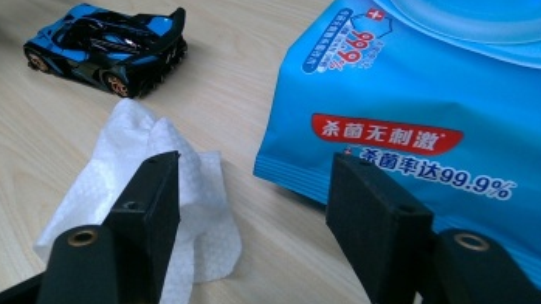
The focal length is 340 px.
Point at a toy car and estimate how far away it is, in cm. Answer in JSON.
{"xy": [113, 50], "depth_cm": 23.3}
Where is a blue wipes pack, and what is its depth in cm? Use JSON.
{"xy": [414, 81], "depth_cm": 11.7}
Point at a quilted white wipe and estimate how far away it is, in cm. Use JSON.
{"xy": [138, 135], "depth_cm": 16.4}
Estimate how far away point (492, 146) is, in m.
0.107
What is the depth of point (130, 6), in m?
0.323
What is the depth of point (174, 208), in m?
0.095
